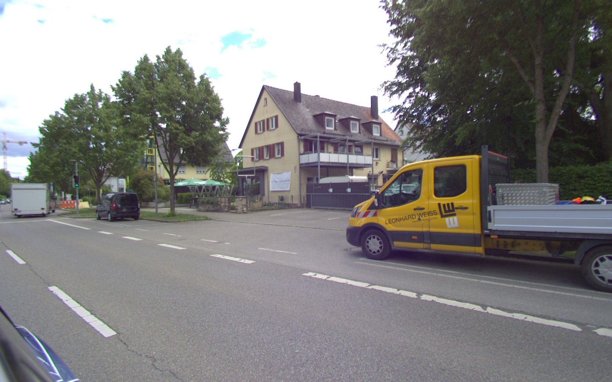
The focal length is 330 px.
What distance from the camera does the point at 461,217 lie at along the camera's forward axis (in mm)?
6101

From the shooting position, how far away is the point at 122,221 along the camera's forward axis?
20.8 m

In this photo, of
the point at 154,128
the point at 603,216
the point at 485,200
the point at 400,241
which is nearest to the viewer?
the point at 603,216

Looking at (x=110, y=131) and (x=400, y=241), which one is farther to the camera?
(x=110, y=131)

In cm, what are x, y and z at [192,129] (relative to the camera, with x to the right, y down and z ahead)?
(-718, -377, 2056)

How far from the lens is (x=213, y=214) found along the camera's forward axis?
23718mm

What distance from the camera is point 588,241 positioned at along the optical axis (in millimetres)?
5058

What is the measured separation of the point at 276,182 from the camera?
103ft

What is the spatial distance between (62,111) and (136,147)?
6.87m

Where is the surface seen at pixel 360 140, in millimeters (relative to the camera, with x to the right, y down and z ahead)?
(5037, -4546, 30005)

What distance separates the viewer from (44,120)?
29.4 m

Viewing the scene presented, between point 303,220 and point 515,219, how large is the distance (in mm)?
12825

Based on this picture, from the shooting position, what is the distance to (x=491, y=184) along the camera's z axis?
18.8ft

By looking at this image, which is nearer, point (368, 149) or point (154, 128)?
point (154, 128)

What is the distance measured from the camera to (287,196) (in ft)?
98.3

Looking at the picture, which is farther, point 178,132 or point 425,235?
point 178,132

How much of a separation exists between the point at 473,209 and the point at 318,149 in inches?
981

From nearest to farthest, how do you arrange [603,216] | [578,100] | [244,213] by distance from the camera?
[603,216] < [578,100] < [244,213]

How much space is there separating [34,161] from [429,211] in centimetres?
5674

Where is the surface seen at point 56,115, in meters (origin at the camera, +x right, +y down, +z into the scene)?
(-22.87, -6.71, 29.76)

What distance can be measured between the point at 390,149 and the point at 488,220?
3213 centimetres

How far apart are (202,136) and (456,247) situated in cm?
1722

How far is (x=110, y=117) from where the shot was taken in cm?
3120
